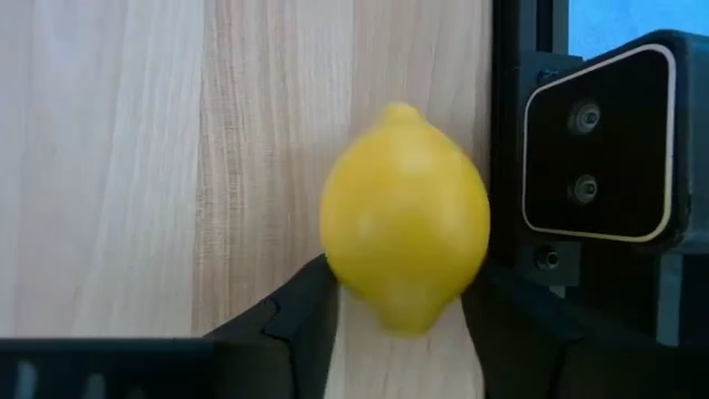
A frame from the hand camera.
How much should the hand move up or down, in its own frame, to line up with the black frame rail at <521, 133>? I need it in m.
0.037 metres up.

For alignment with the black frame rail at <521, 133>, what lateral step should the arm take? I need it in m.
0.041 metres right.

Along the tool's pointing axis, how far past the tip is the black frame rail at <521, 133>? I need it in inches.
Roughly 0.7 inches.

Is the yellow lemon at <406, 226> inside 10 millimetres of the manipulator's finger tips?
No.

